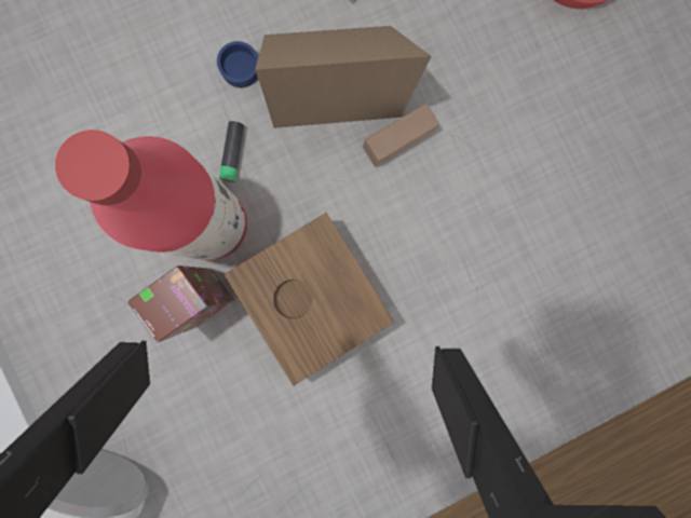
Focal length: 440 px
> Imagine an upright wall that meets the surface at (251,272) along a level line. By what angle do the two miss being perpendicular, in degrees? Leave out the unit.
0
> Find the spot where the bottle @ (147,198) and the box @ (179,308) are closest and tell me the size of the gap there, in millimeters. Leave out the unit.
7
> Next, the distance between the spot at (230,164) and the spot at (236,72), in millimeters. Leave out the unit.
84
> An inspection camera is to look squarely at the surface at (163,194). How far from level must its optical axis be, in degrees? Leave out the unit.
25
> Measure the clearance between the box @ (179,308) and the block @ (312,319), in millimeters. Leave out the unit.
13
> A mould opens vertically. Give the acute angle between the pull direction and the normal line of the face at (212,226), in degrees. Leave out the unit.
90
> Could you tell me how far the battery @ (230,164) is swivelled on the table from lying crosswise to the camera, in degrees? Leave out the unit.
81
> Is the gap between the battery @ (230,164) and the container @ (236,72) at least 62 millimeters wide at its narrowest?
nope
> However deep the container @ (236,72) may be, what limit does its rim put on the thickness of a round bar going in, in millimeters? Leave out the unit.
30
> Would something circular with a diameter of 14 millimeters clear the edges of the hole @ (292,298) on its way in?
yep
